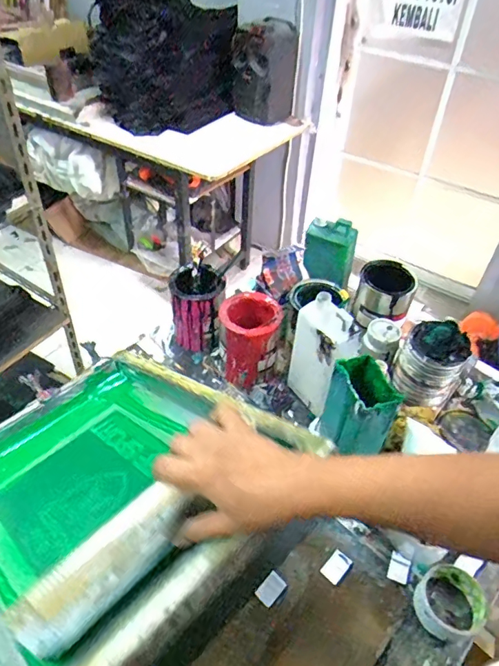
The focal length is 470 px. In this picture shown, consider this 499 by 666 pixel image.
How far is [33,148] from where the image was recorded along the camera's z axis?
2.193 metres

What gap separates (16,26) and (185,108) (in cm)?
103.6

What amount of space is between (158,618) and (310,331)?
1.486 feet

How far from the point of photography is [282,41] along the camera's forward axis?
1824mm

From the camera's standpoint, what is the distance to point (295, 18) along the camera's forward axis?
5.810 ft

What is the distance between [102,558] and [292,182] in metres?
2.178

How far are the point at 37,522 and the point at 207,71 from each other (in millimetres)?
1885

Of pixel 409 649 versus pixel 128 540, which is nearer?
pixel 128 540

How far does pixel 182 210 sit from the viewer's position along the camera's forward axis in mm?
1995

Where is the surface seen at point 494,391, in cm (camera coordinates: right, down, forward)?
(44.3, 10.7, 84.6)

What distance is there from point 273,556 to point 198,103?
1913 millimetres

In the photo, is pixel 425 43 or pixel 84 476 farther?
pixel 425 43

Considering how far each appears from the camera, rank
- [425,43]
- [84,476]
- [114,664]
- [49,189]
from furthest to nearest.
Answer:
[49,189]
[425,43]
[84,476]
[114,664]

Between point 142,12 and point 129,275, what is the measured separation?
3.883 feet

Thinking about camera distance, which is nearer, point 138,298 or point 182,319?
point 182,319

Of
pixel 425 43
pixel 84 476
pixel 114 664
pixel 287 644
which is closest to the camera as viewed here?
pixel 114 664

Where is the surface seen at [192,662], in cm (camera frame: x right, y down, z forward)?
(-7.2, 41.8, 59.5)

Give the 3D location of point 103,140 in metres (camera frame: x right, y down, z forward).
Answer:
(-0.608, -0.800, 1.952)

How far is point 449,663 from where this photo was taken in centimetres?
61.2

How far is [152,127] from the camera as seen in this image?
2.189 metres

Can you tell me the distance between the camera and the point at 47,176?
2.307 meters

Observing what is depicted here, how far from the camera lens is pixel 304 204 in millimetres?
2408

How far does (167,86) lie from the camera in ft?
6.639
